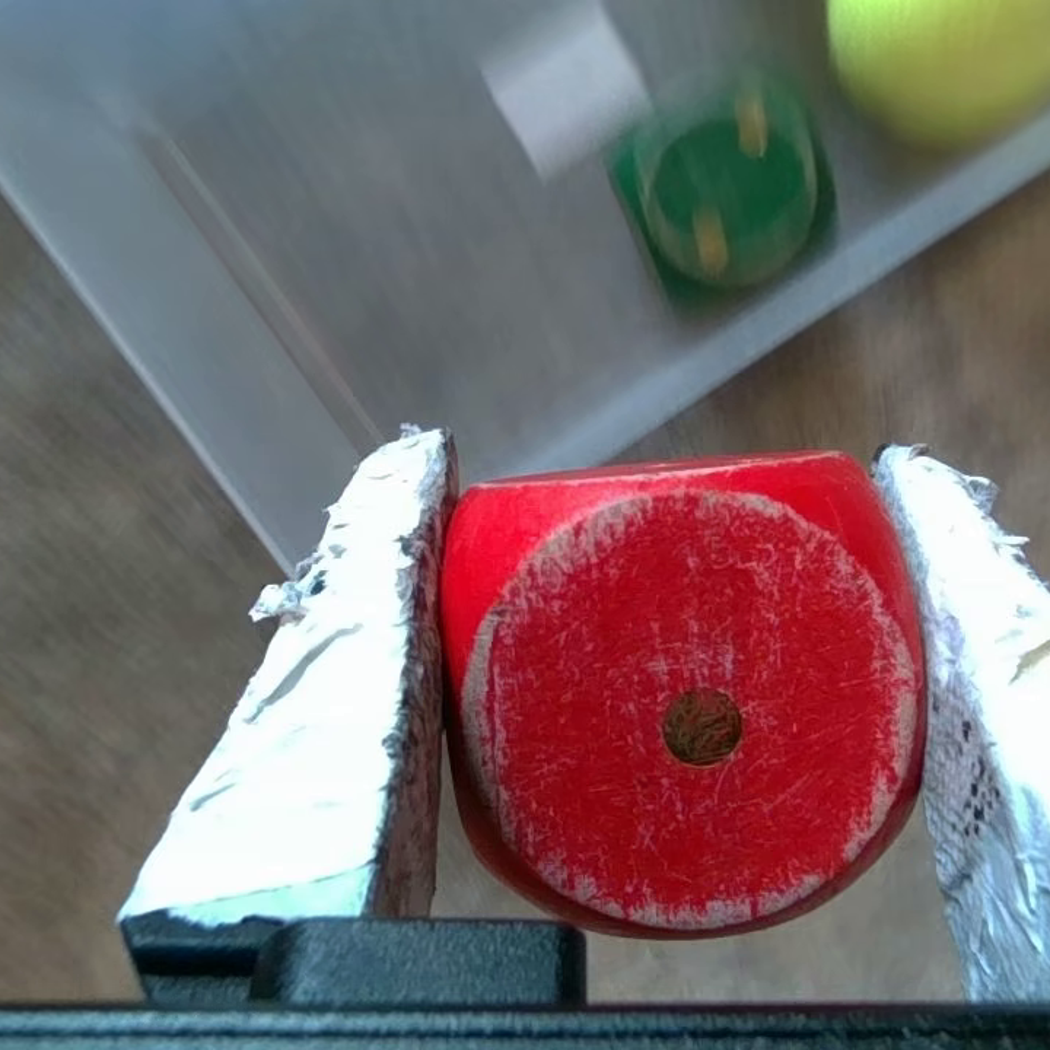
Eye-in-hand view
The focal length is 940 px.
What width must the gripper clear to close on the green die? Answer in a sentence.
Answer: My estimate is 0.05 meters.
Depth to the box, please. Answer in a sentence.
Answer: It's 0.31 meters away.
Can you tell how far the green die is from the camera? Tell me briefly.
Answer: Roughly 0.25 meters from the viewpoint.
